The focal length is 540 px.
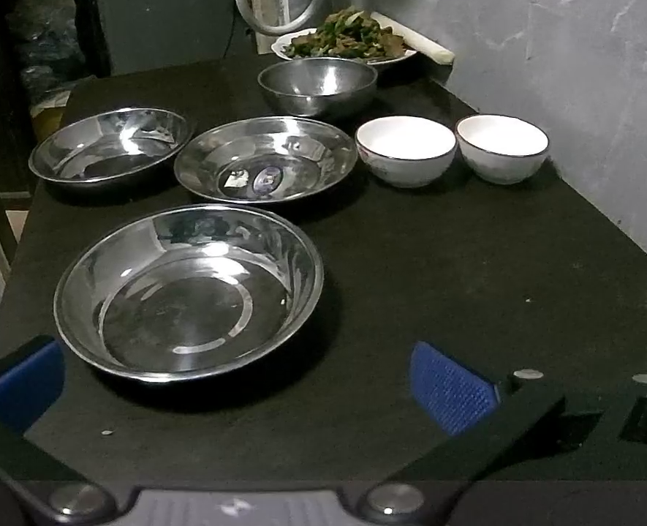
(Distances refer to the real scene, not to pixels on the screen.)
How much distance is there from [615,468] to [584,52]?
44.3 centimetres

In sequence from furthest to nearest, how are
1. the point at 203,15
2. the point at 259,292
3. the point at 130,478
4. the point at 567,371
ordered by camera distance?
the point at 203,15 → the point at 259,292 → the point at 567,371 → the point at 130,478

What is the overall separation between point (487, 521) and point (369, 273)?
1.060 ft

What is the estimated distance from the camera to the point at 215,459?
0.260 metres

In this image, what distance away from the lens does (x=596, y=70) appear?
39.9 cm

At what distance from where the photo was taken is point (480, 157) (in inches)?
17.54

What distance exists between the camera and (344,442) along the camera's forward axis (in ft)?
0.884

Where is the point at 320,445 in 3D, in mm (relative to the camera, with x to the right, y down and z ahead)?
(1, 94, 268)

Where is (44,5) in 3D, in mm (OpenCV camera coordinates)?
(-1050, -984, 1713)

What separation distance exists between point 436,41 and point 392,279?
1.395ft

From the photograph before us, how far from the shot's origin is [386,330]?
333mm

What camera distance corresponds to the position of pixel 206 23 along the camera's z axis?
1.289 metres

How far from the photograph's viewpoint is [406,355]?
316mm

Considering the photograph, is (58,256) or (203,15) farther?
(203,15)

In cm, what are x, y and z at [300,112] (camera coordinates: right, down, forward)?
(-2.1, -15.0, 52.9)

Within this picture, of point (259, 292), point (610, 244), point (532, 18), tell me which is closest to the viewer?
point (259, 292)

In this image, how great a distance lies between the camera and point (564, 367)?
0.301m

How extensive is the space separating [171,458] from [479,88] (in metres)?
0.516

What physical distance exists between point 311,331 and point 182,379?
9.4 cm

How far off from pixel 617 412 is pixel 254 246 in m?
0.323

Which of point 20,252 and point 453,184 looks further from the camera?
point 453,184

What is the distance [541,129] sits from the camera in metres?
0.486

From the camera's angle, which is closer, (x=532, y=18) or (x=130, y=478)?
(x=130, y=478)
